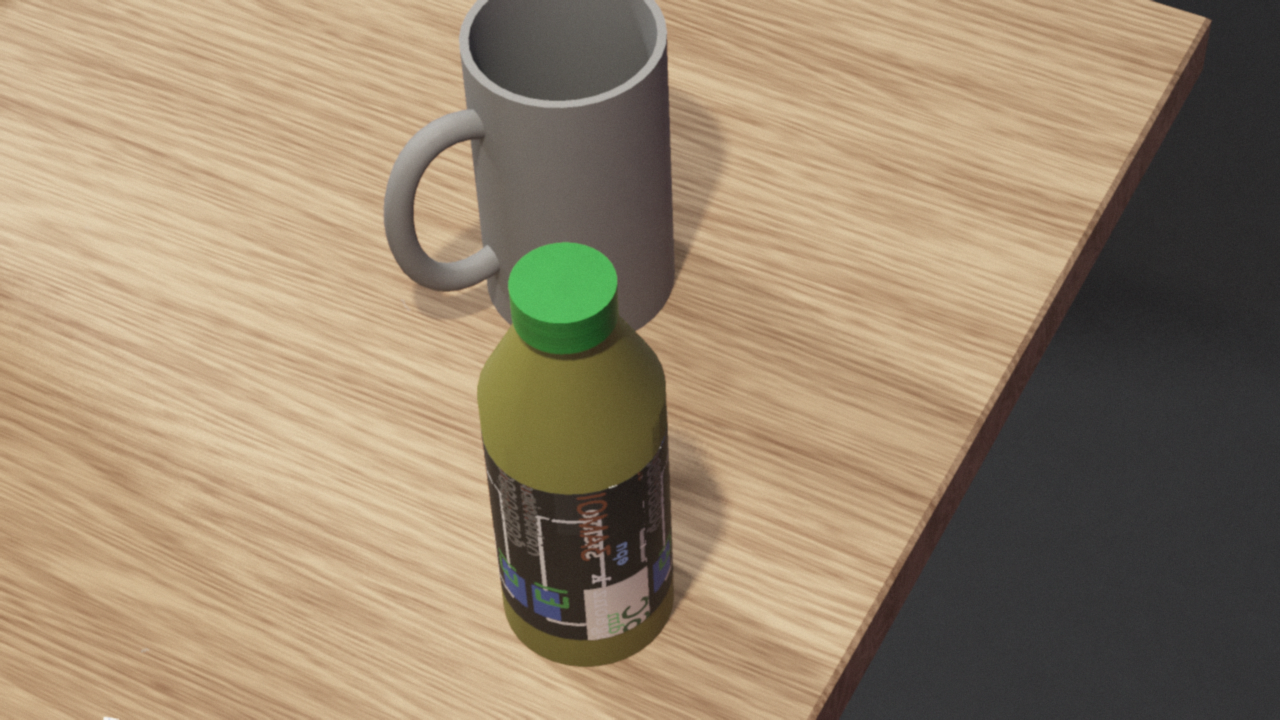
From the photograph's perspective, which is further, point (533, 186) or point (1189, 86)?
point (1189, 86)

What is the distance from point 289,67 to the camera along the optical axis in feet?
3.214

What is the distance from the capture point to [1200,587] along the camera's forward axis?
6.166ft

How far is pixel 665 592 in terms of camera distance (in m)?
0.793

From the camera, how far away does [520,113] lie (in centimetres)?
80.1

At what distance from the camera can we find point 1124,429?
1.978 m

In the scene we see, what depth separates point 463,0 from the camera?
3.286ft

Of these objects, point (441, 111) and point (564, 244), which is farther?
point (441, 111)

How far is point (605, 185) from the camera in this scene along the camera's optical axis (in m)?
0.825

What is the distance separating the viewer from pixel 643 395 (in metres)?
0.722

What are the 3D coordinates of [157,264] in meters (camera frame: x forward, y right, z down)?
(0.914, -0.173, -0.034)

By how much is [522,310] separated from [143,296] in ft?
0.837

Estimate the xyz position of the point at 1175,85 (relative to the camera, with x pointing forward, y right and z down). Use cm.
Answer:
(96.2, 20.2, -10.4)

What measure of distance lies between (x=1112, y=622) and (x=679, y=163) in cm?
101.6

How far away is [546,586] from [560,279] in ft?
0.366

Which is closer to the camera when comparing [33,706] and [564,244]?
[564,244]

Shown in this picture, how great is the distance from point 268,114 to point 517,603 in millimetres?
265
